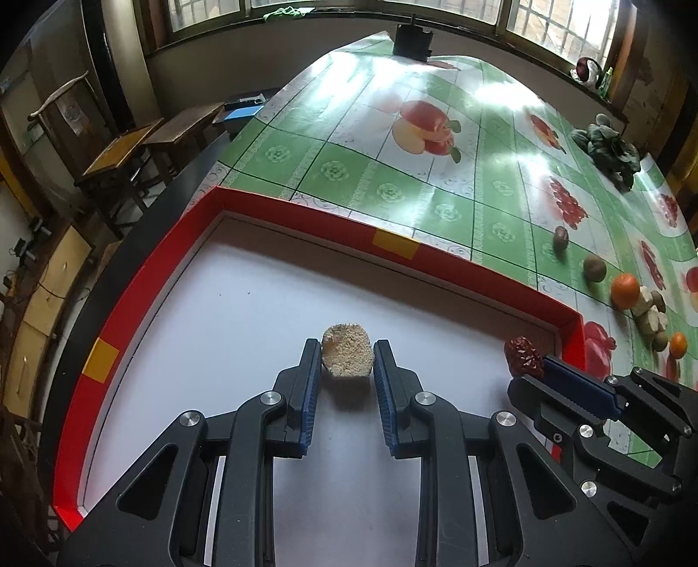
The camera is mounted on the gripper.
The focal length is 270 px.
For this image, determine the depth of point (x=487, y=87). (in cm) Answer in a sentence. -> Relative to the camera, point (x=487, y=87) sits at a depth of 29.3 cm.
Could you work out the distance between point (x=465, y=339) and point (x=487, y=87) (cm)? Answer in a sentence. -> The actual distance between point (x=465, y=339) and point (x=487, y=87) is close to 40.3 cm.
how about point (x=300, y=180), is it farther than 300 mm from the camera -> no
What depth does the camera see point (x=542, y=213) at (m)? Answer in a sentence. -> The range from the camera to point (x=542, y=213) is 0.211 m.
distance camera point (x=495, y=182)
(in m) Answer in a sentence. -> In camera coordinates, point (x=495, y=182) has a depth of 0.228 m.
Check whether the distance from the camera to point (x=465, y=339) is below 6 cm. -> no
